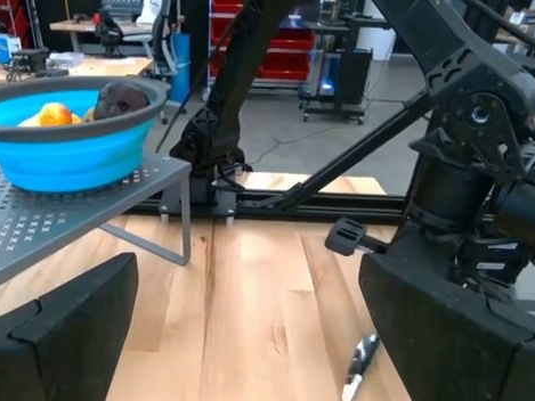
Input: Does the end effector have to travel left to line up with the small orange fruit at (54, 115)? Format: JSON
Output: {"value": true}
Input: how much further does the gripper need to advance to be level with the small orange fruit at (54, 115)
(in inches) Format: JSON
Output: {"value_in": 10.4}
